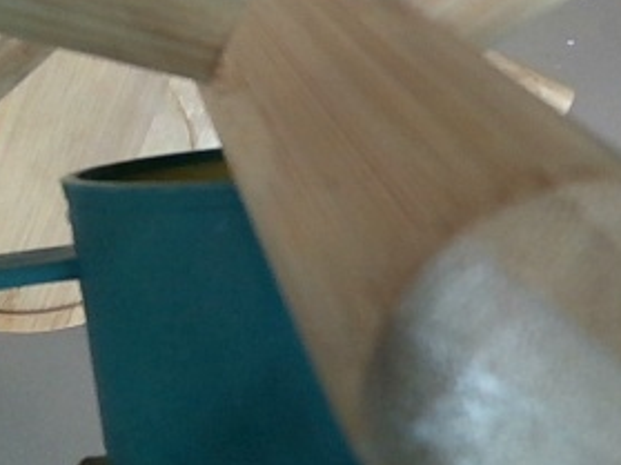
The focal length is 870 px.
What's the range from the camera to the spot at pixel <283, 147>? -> Around 6.3 centimetres.
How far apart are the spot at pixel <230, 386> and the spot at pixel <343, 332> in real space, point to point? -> Roughly 6.2 centimetres in a straight line.
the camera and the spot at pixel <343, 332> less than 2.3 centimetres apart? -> no
